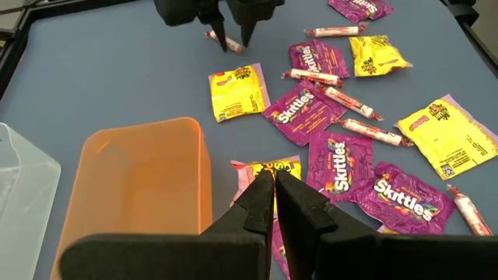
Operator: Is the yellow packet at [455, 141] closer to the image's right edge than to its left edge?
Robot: yes
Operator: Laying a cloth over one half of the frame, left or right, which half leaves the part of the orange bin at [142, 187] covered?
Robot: left
